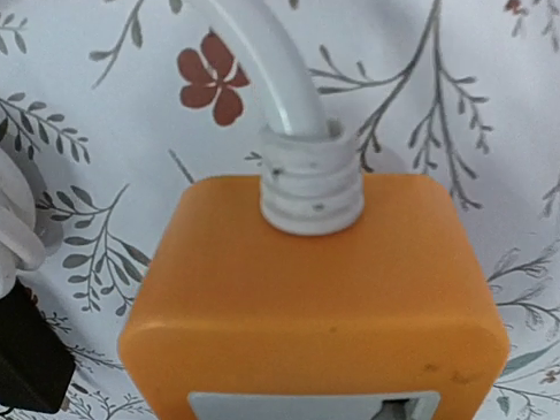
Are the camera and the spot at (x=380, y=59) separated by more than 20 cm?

No

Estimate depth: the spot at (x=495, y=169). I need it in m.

0.089 m

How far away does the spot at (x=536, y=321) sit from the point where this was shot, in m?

0.123 m

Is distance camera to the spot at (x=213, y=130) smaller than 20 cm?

Yes

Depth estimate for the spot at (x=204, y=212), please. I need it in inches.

2.4 in

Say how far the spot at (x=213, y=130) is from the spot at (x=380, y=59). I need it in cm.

3.9 cm

